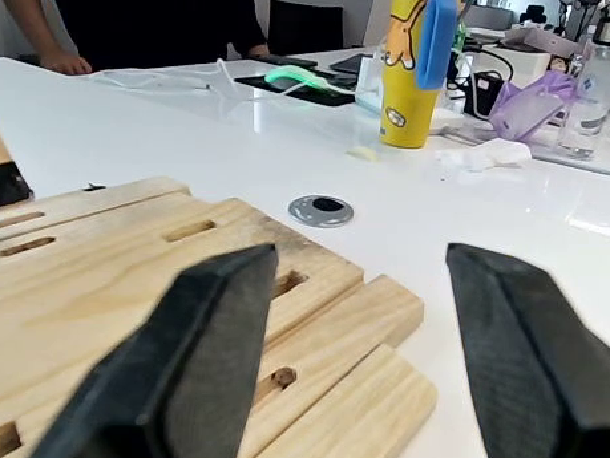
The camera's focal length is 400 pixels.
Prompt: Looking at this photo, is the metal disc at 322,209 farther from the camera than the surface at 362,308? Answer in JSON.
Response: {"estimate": true}

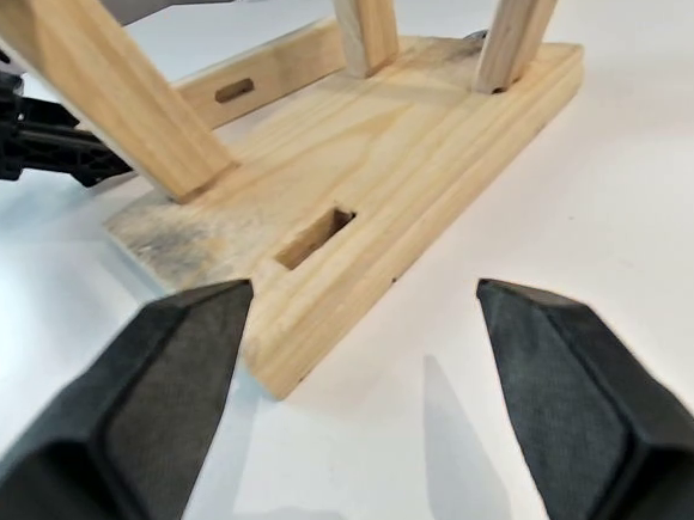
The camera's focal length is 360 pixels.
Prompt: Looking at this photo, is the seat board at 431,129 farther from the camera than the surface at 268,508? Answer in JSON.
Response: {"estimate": true}

